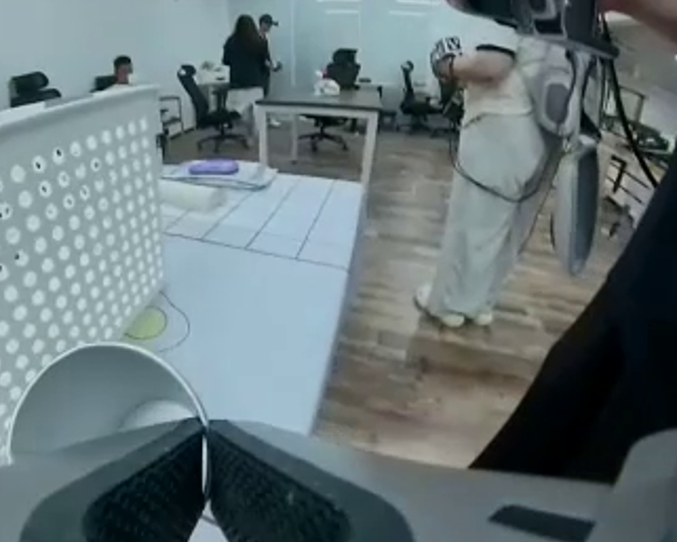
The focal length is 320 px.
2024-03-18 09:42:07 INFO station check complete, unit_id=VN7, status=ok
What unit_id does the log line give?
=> VN7
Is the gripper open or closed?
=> The gripper's jaws are nearly closed, pinching the rim of a round object.
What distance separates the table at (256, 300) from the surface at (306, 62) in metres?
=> Approximately 5.62 meters
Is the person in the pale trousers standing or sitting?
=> Standing
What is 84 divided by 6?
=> 14
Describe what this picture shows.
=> A gripper holds a pale round container beside a white perforated basket on a white table, with several people, desks and office chairs in the room beyond.
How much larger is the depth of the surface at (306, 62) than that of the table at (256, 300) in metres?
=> Approximately 4.46 meters
